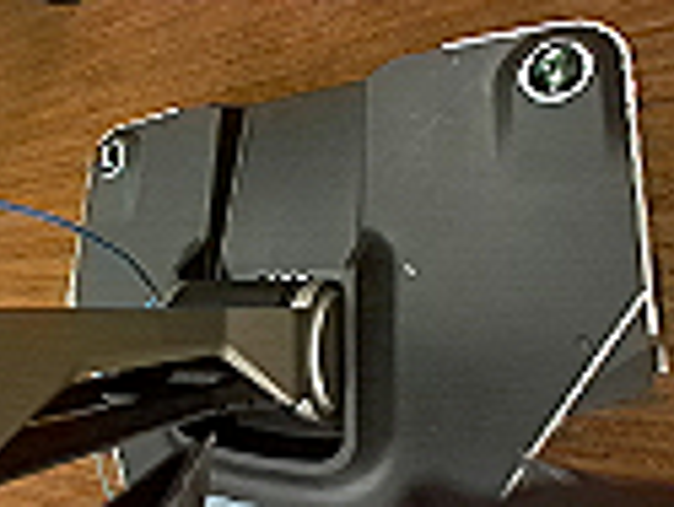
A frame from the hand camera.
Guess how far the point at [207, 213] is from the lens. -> 57.1cm.
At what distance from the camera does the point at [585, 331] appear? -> 40.8cm.
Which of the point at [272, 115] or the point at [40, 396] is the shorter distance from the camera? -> The point at [40, 396].
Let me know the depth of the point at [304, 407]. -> 38.4cm.
